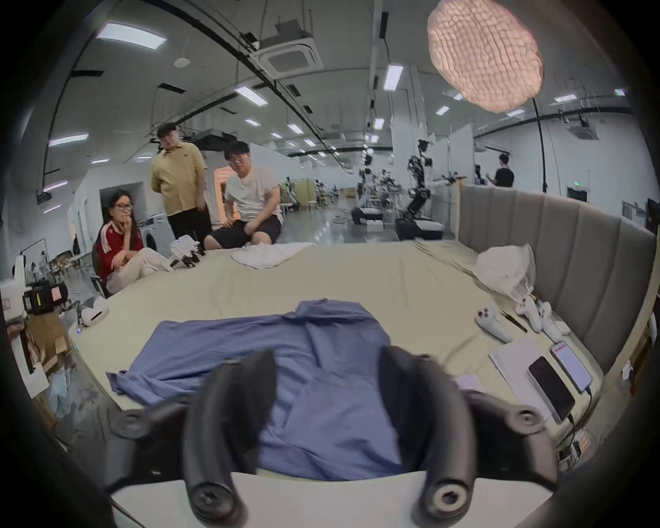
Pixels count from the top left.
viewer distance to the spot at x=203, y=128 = 4.932 meters
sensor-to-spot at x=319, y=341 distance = 0.418 meters
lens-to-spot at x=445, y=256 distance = 0.831 meters
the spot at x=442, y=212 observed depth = 3.391 meters
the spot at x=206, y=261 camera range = 1.068 meters
